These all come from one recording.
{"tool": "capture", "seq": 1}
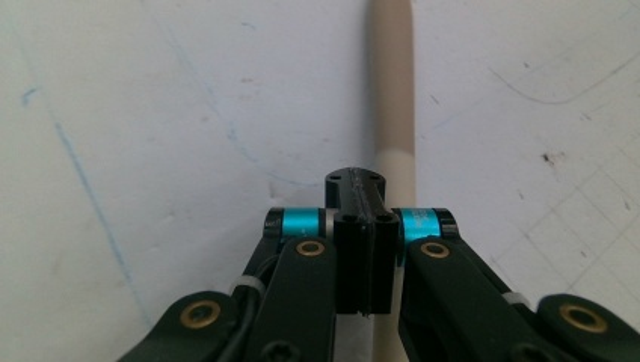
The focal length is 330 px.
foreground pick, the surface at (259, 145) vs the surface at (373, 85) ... The surface at (259, 145).
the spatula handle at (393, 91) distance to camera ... 14.3 cm.
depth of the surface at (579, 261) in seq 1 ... 12.6 cm.
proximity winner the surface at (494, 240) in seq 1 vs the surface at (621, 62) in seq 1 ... The surface at (494, 240) in seq 1.
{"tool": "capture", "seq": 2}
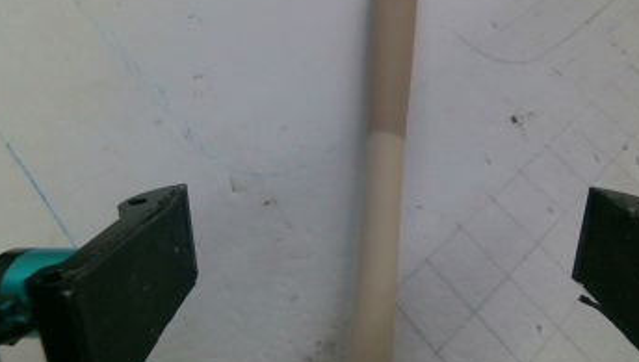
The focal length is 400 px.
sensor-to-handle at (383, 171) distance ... 15.7 cm.
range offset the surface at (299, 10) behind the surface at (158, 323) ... 11.2 cm.
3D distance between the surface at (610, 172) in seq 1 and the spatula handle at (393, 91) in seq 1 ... 10.8 cm.
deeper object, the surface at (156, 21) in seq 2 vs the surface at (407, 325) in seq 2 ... The surface at (156, 21) in seq 2.
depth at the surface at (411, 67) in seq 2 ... 18.1 cm.
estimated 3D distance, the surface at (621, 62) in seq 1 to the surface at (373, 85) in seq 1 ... 15.6 cm.
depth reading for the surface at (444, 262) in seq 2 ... 14.2 cm.
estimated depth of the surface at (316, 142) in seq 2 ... 16.1 cm.
